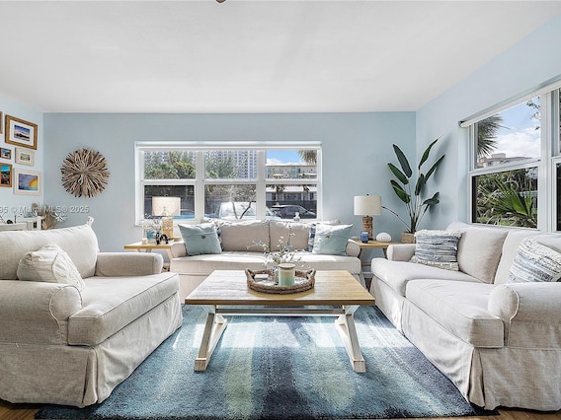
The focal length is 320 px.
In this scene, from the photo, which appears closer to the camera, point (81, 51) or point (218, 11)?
point (218, 11)

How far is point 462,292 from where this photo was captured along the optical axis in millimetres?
2137

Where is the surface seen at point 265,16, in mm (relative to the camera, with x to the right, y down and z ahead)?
(-111, -1411, 2310)

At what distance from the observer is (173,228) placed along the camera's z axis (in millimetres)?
4506

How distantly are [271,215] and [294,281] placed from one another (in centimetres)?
267

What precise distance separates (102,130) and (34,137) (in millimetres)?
887

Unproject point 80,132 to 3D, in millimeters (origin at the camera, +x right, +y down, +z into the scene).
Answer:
(-2946, -1143, 4665)

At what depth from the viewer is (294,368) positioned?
209 cm

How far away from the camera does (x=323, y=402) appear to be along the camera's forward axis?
1.72m

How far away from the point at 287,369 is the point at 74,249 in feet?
6.09

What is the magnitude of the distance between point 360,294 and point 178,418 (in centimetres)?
125

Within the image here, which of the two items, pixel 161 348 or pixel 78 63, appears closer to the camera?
pixel 161 348

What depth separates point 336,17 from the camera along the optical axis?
2326 mm

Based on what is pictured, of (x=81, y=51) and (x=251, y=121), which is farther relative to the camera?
(x=251, y=121)

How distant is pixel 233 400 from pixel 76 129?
4594mm

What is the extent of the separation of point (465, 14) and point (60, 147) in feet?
17.0

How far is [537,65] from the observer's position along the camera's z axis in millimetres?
2542

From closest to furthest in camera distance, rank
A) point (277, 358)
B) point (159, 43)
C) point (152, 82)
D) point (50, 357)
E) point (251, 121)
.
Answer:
point (50, 357)
point (277, 358)
point (159, 43)
point (152, 82)
point (251, 121)

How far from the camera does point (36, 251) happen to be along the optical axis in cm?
197

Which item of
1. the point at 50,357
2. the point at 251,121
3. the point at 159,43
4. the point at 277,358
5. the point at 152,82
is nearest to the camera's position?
the point at 50,357

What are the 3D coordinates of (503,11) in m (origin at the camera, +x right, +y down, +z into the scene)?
(1.59, -1.43, 2.29)

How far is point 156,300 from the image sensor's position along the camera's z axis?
2.33 m

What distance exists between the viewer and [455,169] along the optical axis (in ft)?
12.3
